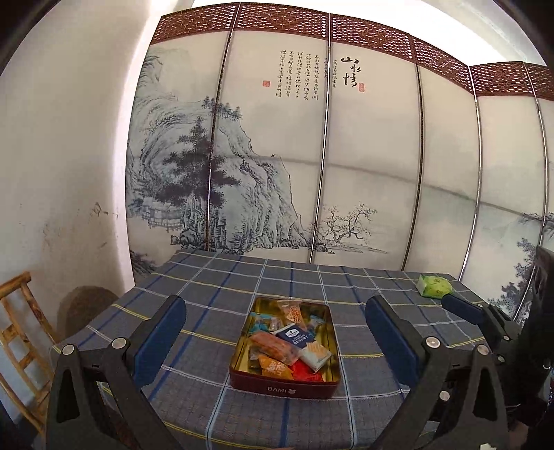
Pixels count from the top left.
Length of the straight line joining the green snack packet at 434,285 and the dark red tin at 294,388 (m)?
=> 0.636
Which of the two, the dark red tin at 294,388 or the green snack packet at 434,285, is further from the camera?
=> green snack packet
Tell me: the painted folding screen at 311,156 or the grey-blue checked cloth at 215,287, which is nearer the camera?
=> grey-blue checked cloth
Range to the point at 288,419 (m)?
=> 0.229
